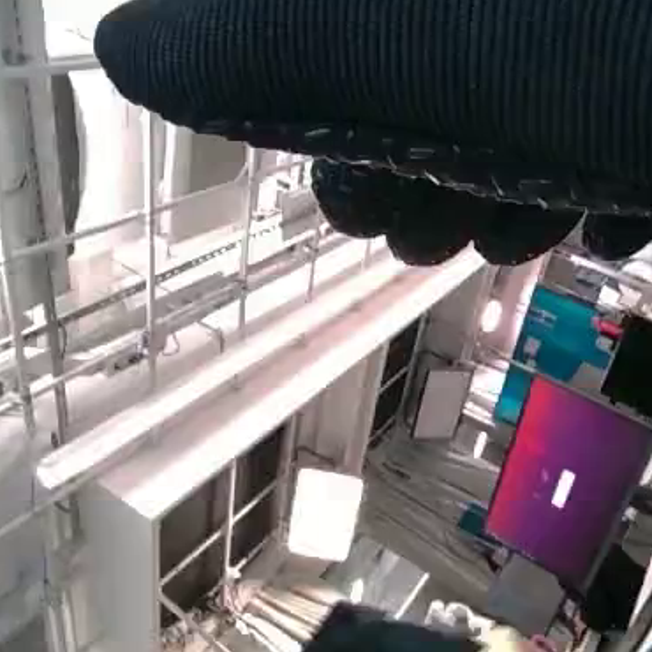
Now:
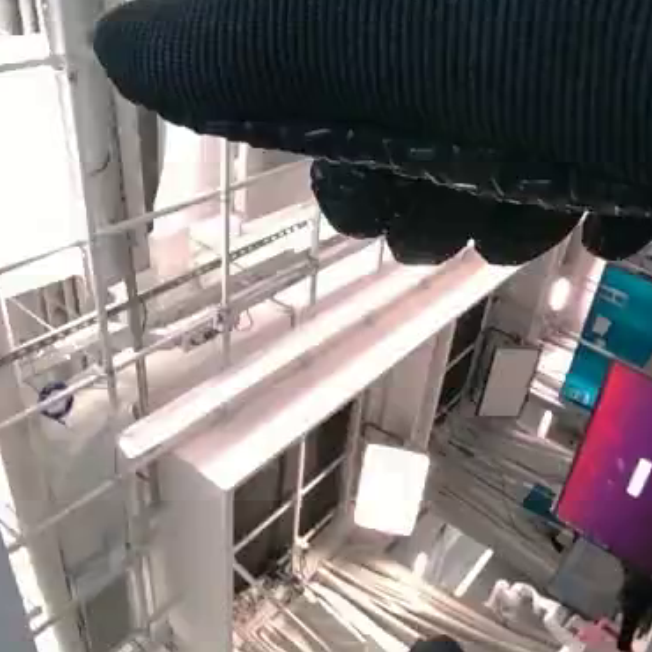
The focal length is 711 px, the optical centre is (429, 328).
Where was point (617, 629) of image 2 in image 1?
[551, 644]
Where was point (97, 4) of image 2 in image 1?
[14, 21]
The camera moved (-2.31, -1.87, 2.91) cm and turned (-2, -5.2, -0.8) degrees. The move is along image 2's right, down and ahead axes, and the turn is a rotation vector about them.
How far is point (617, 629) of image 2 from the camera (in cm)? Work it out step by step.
In image 1: (551, 644)
Lens distortion: small
Corrected for the turn = (551, 644) rotated by (2, 5.2, 0.8) degrees = (612, 623)
Disparity in y = 623 - 629 = -6 px, too small to triangulate
Depth: about 344.2 cm
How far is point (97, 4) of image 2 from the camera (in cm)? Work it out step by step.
In image 1: (14, 21)
Lens distortion: small
Corrected for the turn = (14, 21) rotated by (2, 5.2, 0.8) degrees = (95, 1)
Disparity in y = 1 - 4 = -3 px, too small to triangulate
Depth: about 206.9 cm
